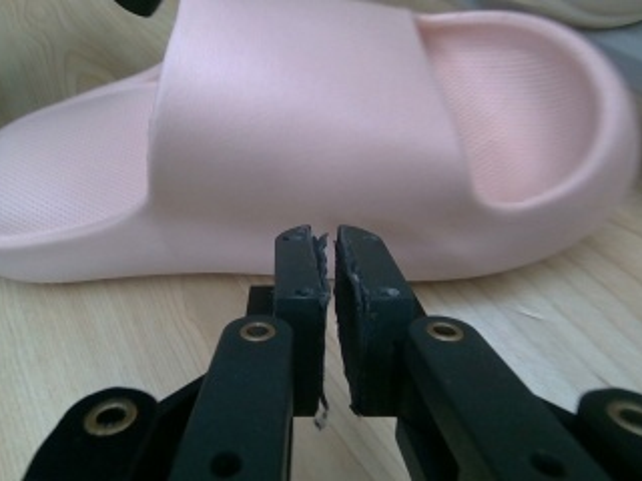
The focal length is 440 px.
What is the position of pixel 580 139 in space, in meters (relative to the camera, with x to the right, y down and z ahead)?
(0.063, -0.025, 0.110)

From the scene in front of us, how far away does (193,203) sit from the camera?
0.12 metres

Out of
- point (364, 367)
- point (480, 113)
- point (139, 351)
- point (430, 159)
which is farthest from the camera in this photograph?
point (139, 351)

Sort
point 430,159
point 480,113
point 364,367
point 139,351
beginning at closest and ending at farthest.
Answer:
point 364,367, point 430,159, point 480,113, point 139,351

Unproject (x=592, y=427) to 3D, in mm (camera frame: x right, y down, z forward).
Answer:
(34, 24, 57)

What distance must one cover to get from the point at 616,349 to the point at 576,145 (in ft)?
0.21

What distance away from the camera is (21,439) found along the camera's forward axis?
0.15 metres

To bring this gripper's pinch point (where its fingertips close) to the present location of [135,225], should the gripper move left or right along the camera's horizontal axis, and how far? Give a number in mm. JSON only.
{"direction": "left", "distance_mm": 64}

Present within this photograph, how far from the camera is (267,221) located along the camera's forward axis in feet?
0.36

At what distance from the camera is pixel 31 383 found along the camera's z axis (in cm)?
16.1

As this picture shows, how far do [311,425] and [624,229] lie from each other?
12.0cm

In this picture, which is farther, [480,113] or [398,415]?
[480,113]

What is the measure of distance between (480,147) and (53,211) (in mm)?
152

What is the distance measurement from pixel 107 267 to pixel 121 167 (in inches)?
1.56

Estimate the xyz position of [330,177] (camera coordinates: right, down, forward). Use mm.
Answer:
(2, -14, 97)

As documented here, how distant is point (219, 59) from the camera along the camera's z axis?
9.0cm

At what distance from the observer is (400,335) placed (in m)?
0.07

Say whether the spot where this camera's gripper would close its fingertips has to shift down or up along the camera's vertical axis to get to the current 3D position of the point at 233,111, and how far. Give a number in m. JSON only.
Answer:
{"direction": "up", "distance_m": 0.033}

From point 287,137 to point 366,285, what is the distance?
3.7 centimetres

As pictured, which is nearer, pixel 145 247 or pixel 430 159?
pixel 430 159

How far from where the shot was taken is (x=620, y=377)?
0.13 meters

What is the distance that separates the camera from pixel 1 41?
284 mm

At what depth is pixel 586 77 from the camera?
0.368 feet

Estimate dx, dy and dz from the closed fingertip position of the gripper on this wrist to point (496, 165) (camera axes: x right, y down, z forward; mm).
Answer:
(52, -29, 21)

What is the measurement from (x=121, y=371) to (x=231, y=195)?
0.10 meters

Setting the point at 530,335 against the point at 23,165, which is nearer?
the point at 530,335

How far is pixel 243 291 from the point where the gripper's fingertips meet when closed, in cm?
6.0
